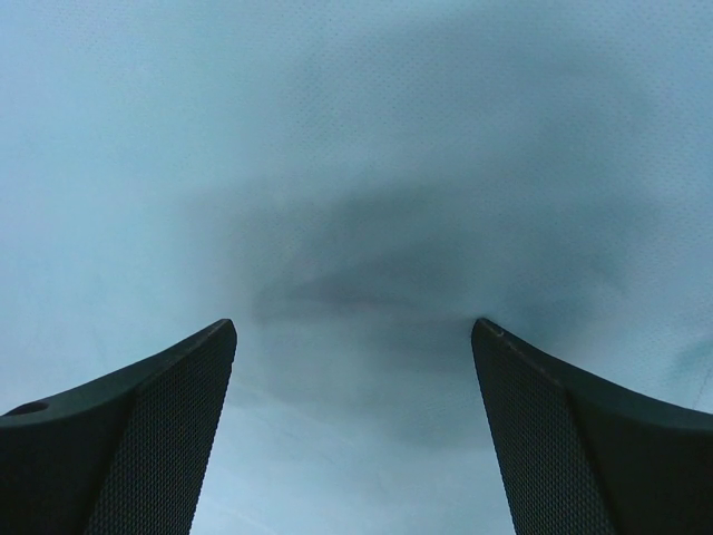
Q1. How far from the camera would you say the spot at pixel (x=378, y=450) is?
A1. 18 cm

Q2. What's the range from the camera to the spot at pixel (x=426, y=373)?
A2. 16 cm

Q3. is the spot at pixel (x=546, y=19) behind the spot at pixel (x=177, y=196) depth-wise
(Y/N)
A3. N

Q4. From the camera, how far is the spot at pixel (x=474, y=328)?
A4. 15 cm

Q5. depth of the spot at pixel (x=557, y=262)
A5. 14 cm

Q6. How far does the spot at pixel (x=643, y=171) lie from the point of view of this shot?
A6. 12 cm

